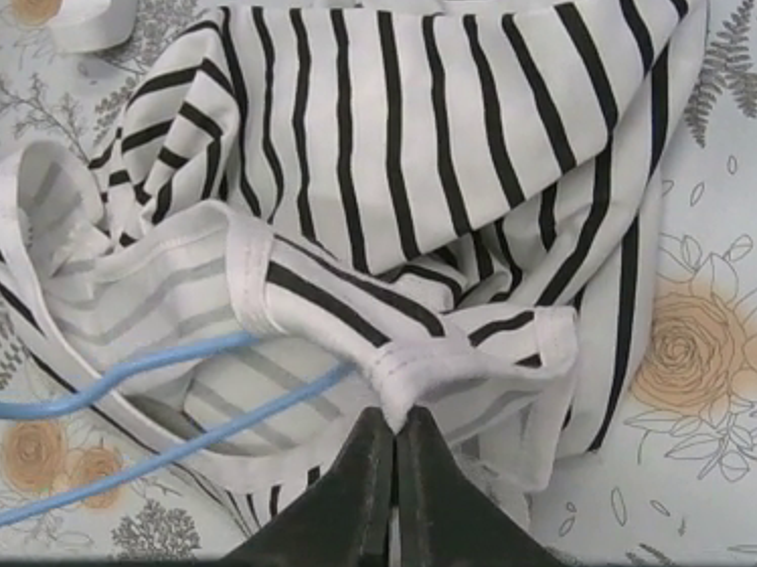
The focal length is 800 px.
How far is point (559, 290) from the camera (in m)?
0.259
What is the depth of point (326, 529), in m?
0.087
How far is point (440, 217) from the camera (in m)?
0.253
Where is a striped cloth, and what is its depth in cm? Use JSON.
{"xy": [397, 177], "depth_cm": 25.9}
